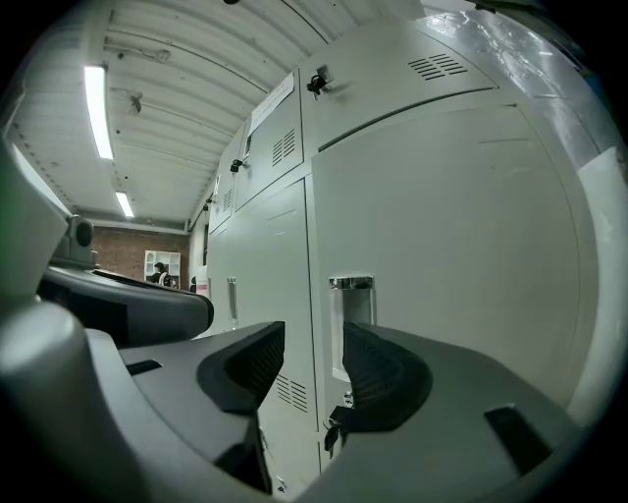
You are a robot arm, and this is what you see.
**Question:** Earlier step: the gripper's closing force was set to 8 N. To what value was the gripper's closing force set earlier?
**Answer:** The gripper's closing force was set to 8 N.

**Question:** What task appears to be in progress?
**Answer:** The gripper appears to be approaching a cabinet door, possibly to open it.

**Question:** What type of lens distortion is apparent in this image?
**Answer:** Wide-angle fisheye distortion

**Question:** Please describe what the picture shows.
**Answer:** A gripper with two black-padded fingers is positioned in front of a row of light grey metal cabinets in a room with a corrugated ceiling and tube lights.

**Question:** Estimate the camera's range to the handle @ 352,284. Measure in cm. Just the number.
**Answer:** 13.3

